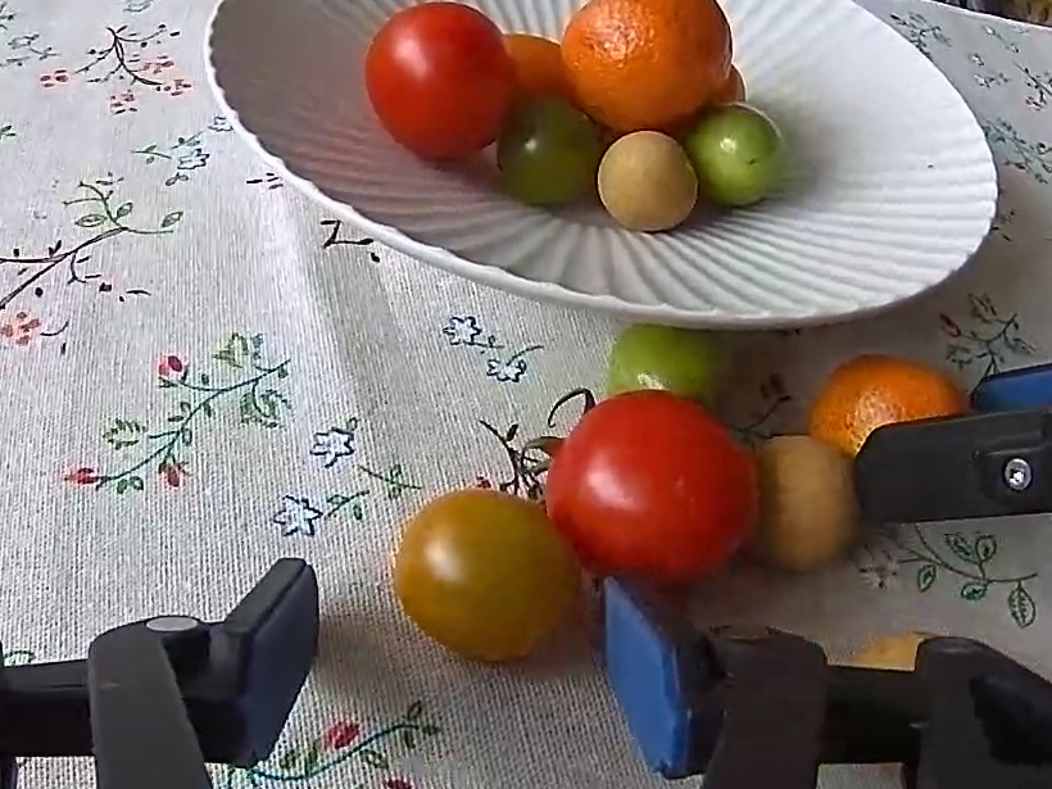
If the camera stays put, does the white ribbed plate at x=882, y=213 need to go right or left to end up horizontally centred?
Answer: left
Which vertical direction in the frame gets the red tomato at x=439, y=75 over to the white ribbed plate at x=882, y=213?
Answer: down
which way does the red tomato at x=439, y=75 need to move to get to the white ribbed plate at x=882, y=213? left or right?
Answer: right
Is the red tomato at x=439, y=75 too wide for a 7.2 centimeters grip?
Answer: no
